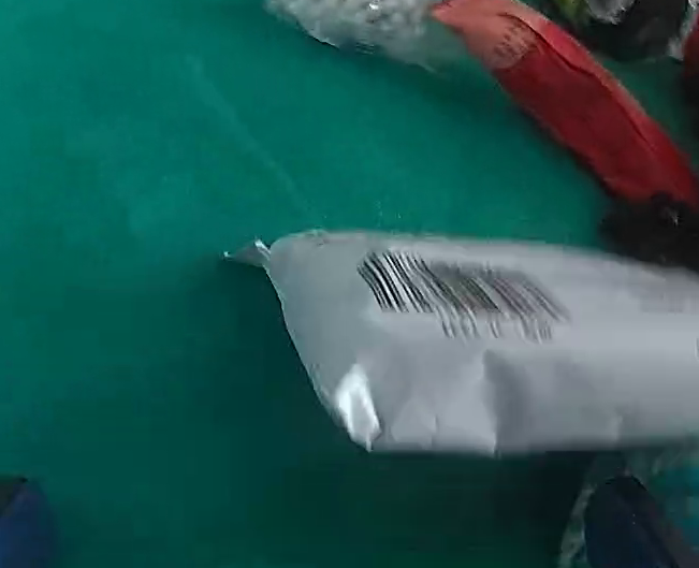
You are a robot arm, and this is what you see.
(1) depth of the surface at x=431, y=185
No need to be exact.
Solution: Roughly 0.20 m from the viewpoint.
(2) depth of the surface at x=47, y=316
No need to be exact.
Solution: Roughly 0.14 m from the viewpoint.
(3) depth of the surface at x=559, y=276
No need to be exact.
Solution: Roughly 0.11 m from the viewpoint.
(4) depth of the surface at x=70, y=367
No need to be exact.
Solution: Roughly 0.14 m from the viewpoint.
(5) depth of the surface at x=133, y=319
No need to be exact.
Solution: Roughly 0.15 m from the viewpoint.
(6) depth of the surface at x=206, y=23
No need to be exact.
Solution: Roughly 0.22 m from the viewpoint.
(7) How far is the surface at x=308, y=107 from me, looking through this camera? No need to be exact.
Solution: It's 0.21 m away.
